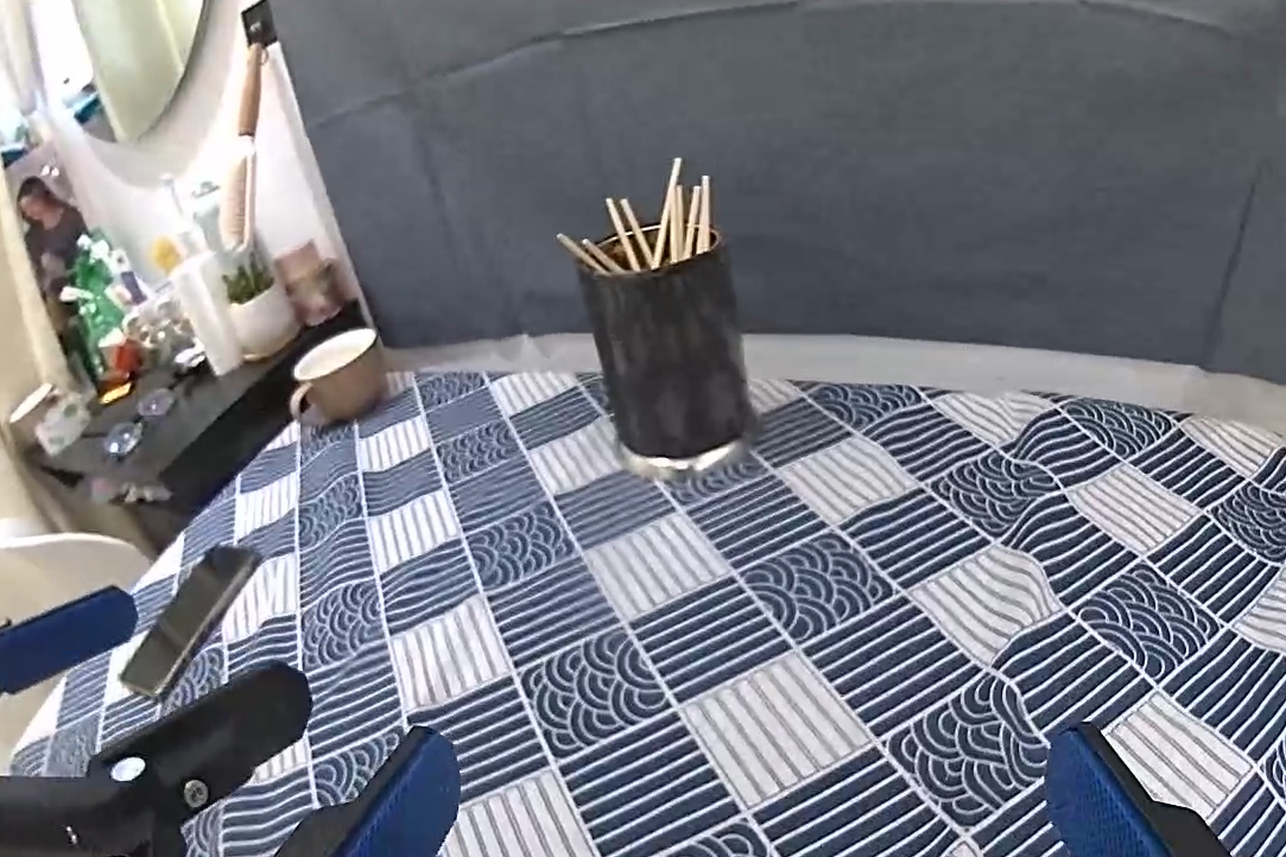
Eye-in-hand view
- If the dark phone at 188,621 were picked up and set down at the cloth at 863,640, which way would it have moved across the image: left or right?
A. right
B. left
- A
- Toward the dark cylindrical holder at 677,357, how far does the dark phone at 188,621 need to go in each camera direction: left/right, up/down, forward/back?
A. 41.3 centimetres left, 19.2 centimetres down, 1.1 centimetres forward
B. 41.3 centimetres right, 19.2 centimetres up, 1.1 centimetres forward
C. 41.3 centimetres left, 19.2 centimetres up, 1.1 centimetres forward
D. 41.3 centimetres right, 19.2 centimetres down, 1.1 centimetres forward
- B
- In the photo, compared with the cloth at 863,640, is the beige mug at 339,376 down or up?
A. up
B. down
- A
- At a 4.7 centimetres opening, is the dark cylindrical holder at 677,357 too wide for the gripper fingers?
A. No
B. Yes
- B
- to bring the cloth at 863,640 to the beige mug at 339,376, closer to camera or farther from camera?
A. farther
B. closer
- A
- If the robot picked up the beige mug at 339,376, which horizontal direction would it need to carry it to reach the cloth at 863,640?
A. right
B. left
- A
